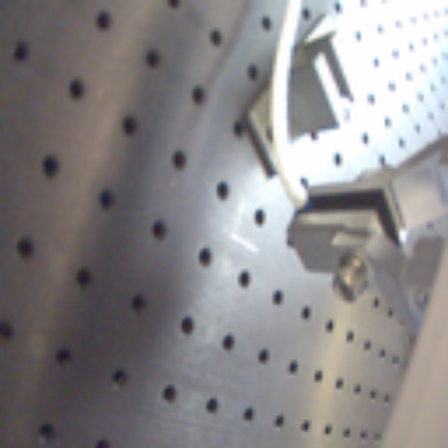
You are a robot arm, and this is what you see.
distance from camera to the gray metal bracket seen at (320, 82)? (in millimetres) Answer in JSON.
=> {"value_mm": 168}
